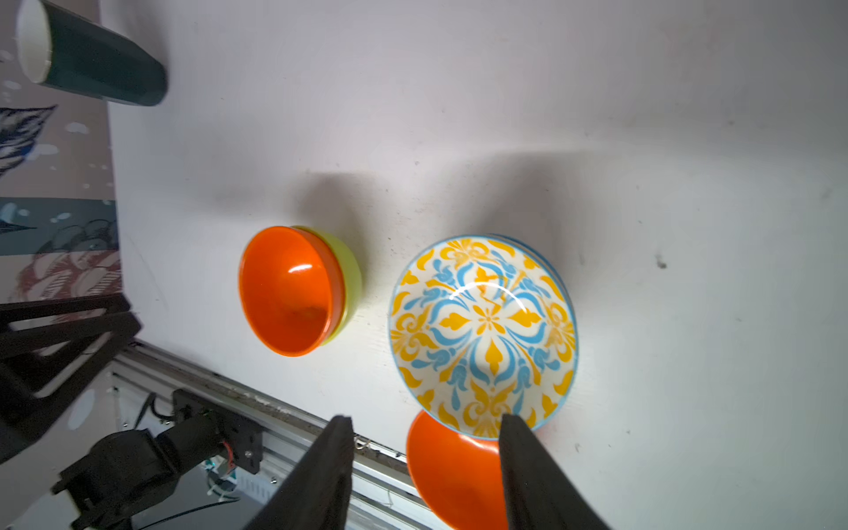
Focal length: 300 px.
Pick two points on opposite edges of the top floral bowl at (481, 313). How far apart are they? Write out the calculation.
Actual size ≈ 11.9 cm
Edge pixels: (394, 359), (573, 312)
Size in pixels = √((573 − 394)² + (359 − 312)²) = 185 px
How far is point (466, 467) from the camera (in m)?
0.274
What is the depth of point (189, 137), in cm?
41.1
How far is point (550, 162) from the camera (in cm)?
24.3
